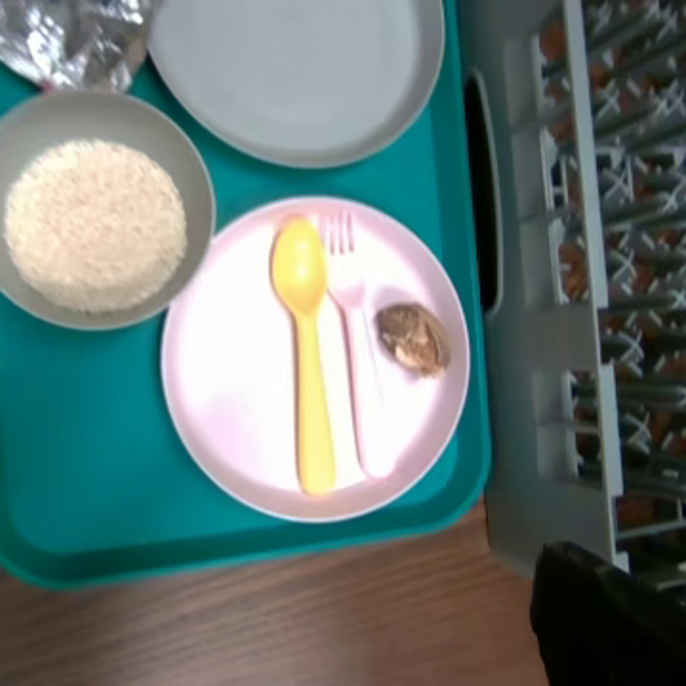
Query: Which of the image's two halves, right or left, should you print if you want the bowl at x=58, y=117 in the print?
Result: Left.
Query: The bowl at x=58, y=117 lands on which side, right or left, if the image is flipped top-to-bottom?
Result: Left.
